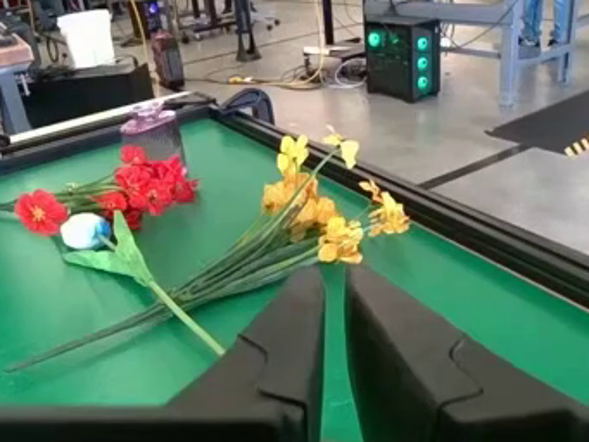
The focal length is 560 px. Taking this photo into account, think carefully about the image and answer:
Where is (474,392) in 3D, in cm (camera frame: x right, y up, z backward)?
(1.9, -1.9, -6.2)

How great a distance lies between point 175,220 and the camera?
50.6 centimetres

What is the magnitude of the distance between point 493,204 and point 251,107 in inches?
66.12

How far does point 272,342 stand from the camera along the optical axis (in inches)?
2.91

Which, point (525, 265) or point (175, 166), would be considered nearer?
point (525, 265)

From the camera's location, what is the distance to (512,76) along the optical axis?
324.8cm

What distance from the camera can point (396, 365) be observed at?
0.248ft

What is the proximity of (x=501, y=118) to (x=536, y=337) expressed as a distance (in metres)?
2.989

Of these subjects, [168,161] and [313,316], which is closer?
[313,316]

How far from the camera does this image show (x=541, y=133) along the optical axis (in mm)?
2799

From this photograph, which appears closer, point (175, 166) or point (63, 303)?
point (63, 303)

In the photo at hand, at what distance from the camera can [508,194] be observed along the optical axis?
227.1cm

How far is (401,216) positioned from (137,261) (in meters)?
0.197

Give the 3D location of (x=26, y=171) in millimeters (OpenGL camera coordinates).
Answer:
(-331, 61, -676)

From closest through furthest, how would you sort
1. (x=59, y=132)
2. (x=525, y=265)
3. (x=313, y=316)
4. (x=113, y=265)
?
(x=313, y=316), (x=525, y=265), (x=113, y=265), (x=59, y=132)

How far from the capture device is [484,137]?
2846mm

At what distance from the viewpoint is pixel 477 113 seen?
317.8 centimetres

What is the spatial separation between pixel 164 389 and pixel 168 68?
14.651 ft

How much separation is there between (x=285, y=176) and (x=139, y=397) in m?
0.218

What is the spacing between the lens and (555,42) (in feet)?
11.460

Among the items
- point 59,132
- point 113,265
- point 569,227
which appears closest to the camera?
point 113,265

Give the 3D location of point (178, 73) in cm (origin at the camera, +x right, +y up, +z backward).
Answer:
(-94.8, 120.8, -451.0)

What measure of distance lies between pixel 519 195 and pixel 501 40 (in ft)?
4.459
